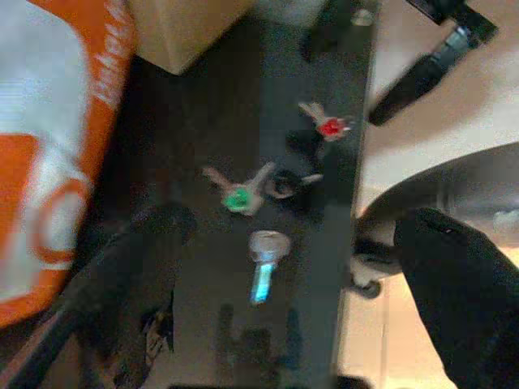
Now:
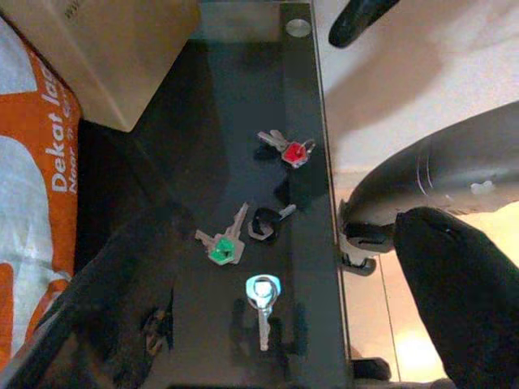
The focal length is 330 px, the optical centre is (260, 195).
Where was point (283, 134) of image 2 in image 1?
[322, 108]
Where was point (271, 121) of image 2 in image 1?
[314, 94]
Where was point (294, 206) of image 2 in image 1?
[320, 177]
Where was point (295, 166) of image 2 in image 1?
[328, 140]
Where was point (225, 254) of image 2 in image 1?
[240, 203]
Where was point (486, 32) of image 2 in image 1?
out of view
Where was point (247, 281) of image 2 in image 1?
[255, 234]
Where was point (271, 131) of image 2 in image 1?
[311, 104]
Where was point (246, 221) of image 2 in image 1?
[267, 178]
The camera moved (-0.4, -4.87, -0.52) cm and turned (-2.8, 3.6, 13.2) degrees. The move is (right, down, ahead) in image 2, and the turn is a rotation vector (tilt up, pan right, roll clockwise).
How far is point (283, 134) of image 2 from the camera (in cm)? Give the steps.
Match in image 1: (322, 108)
Lens distortion: small
Without the rotation = (322, 108) rotated by (2.8, -3.6, -13.2) degrees = (278, 82)
Parallax in y = 82 − 134 = -52 px
Pixels from centre = 82 − 195 = -113 px
Depth = (focal length × move down − pixels from centre × move ahead) ÷ parallax = (330 × (-4.87) − (-113) × (-0.52)) ÷ (-52) = (-1607.1 − 58.76) ÷ (-52) = -1665.86 ÷ (-52) = 32.0 cm
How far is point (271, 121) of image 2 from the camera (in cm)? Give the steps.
Match in image 1: (314, 94)
Lens distortion: small
Without the rotation = (314, 94) rotated by (2.8, -3.6, -13.2) degrees = (267, 69)
Parallax in y = 69 − 121 = -52 px
Pixels from centre = 69 − 195 = -126 px
Depth = (focal length × move down − pixels from centre × move ahead) ÷ parallax = (330 × (-4.87) − (-126) × (-0.52)) ÷ (-52) = (-1607.1 − 65.52) ÷ (-52) = -1672.62 ÷ (-52) = 32.2 cm
